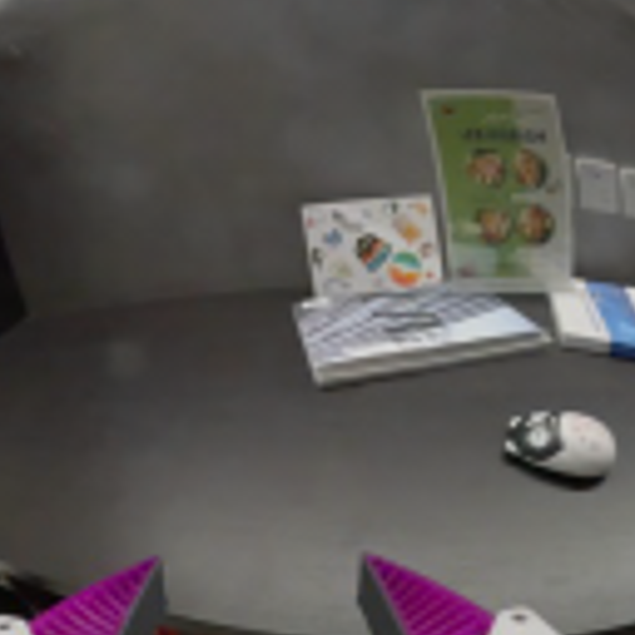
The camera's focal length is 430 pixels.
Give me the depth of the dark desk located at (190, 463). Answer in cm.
roughly 36.5 cm
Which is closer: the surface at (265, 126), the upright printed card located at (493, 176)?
the upright printed card located at (493, 176)
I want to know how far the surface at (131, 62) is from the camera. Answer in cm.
roughly 63.6 cm
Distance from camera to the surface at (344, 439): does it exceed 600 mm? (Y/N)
N
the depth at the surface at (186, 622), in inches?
roughly 8.7 in
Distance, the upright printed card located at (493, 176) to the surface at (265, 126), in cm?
roughly 36.5 cm
